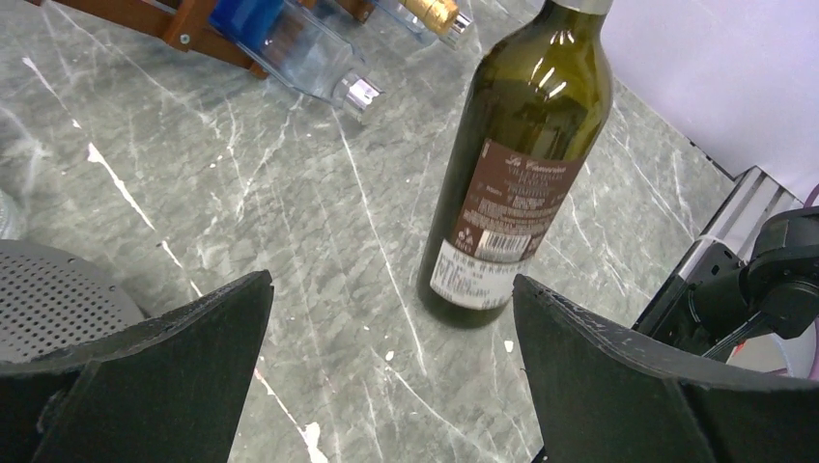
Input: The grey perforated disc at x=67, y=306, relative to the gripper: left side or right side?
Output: left
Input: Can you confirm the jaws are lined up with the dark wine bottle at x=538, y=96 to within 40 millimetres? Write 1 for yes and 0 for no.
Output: 0
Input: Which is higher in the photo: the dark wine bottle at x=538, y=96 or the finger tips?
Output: the dark wine bottle at x=538, y=96
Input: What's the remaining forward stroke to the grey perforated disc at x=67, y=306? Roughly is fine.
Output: 3 centimetres
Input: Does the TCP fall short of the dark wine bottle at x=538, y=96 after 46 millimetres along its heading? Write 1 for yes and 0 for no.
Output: 1
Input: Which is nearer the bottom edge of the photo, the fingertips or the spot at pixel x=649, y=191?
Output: the fingertips
